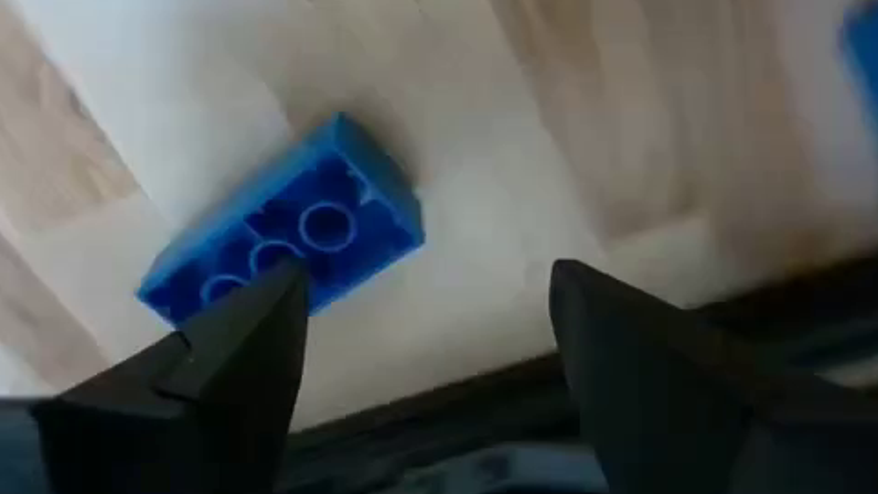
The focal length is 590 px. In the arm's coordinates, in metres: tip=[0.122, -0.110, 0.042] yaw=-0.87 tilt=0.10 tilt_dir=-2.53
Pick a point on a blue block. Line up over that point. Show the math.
Blue block: at (328, 207)
Where the gripper would land: (422, 178)
Offset right in the picture ~ -0.022 m
Offset up in the picture ~ 0.002 m
Picture right, in the arm's axes = (cos(yaw), sin(yaw)) = (cos(-0.87), sin(-0.87)) = (0.645, -0.764)
Picture up, in the arm's axes = (-sin(yaw), cos(yaw)) = (0.764, 0.645)
Move = offset right * picture right + offset up * picture up = -0.022 * (0.645, -0.764) + 0.002 * (0.764, 0.645) = (-0.013, 0.018) m
Target = tip + move = (0.122, -0.110) + (-0.013, 0.018) = (0.109, -0.092) m
Distance to move = sqrt((-0.013)**2 + 0.018**2) = 0.022 m
Lined up before the move (within 0.02 m)? 0.022 >= 0.02, so no
